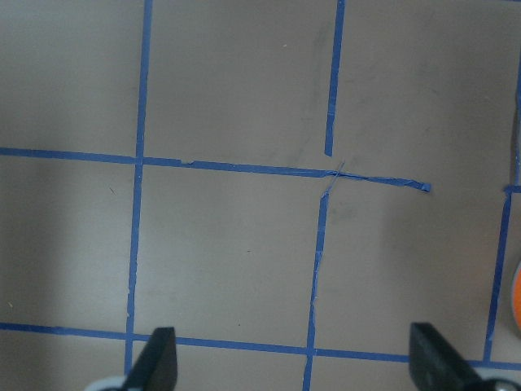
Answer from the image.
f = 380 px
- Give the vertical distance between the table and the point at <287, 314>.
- Its height is 0 millimetres.
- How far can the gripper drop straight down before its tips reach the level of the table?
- I'd estimate 336 millimetres.
